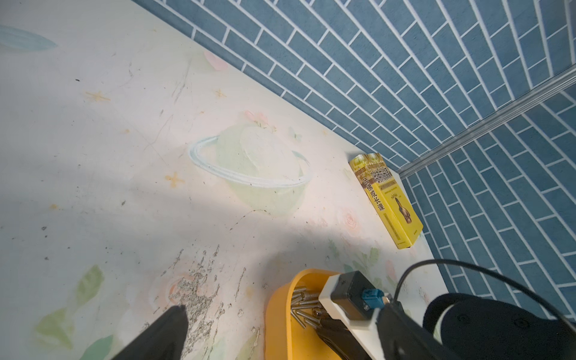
the spot at pixel (307, 203) camera range = 41 centimeters
closer to camera (the spot at pixel (363, 214) vs the spot at pixel (93, 154)) = the spot at pixel (93, 154)
farther from lens, the spot at pixel (71, 280) or the spot at pixel (488, 231) = the spot at pixel (488, 231)
the spot at pixel (239, 304) depth estimate = 25 centimeters
the spot at pixel (456, 10) distance from lens = 44 centimeters
